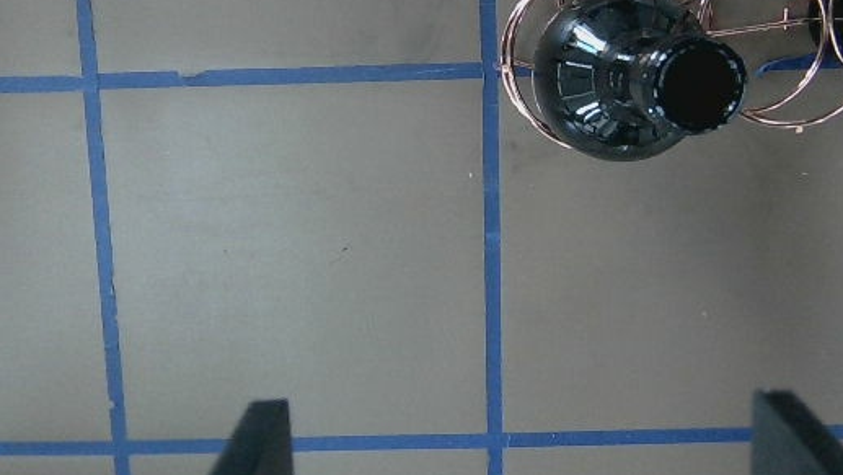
gripper line to the bottle at 631,79, vertical (wrist cam) = 6.8 cm up
the bottle at 631,79 along-axis offset from the fingertips = 8.2 cm
lateral gap from the jaws to the bottle at 631,79 = 4.1 cm to the right
